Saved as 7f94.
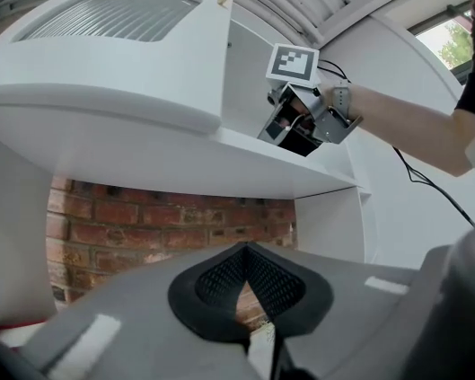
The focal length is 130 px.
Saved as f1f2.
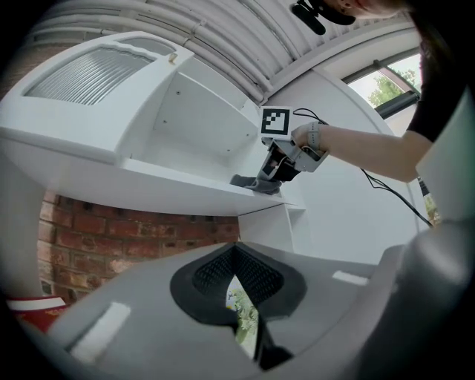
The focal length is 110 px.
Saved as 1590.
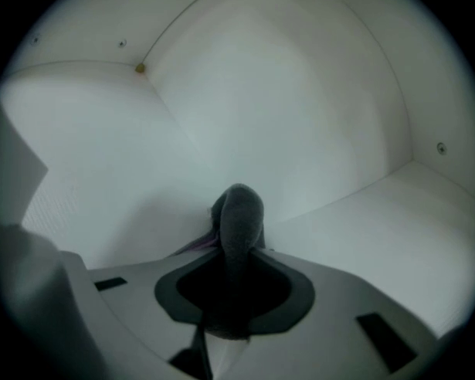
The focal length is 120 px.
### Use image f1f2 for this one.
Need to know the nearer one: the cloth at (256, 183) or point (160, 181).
point (160, 181)

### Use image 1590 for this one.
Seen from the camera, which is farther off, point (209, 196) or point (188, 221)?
point (209, 196)

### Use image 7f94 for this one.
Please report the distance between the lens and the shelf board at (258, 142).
about 11.6 centimeters

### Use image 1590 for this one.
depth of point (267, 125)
about 12.0 centimeters

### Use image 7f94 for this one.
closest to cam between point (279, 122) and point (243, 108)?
point (279, 122)

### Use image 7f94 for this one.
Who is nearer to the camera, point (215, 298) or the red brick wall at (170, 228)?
point (215, 298)

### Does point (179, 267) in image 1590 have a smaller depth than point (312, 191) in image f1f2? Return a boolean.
true

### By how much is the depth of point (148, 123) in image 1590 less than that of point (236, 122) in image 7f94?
30.7 centimeters

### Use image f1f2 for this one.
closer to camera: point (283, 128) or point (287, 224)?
point (283, 128)

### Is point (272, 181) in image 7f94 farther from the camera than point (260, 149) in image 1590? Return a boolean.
true

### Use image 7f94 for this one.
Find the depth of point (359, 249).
about 27.0 centimeters

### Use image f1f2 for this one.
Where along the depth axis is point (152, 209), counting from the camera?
about 25.6 centimeters

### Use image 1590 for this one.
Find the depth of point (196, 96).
about 12.5 centimeters

